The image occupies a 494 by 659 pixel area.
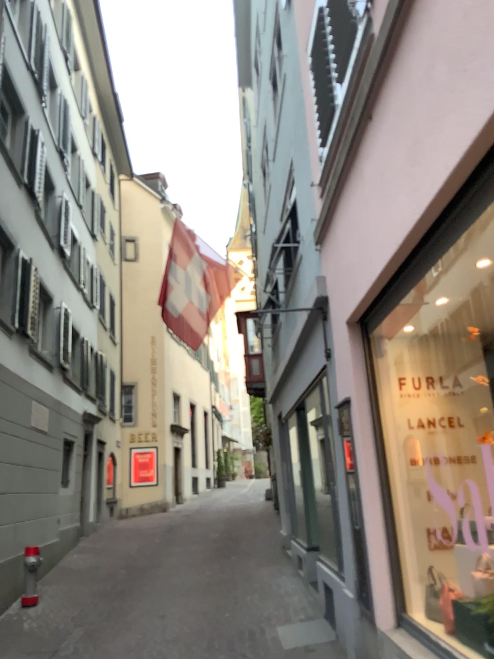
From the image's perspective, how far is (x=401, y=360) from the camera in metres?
4.17

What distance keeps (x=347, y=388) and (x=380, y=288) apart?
3.44 ft

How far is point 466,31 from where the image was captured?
1978mm

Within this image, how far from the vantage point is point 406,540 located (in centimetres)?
382

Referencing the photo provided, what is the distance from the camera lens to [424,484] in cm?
386

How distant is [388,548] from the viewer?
147 inches

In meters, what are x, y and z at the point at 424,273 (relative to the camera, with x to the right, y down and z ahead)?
(0.97, -0.30, 2.97)

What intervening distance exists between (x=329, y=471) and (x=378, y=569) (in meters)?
1.28

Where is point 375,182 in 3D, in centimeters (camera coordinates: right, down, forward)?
(76, -86, 322)

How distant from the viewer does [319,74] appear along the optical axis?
4109mm

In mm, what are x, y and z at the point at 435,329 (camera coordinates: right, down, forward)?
(1399, 14, 4043)

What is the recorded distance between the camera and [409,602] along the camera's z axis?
370 cm

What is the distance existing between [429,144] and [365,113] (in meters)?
1.08

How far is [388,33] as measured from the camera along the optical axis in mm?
2770

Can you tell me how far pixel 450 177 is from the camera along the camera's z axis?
2.20 meters
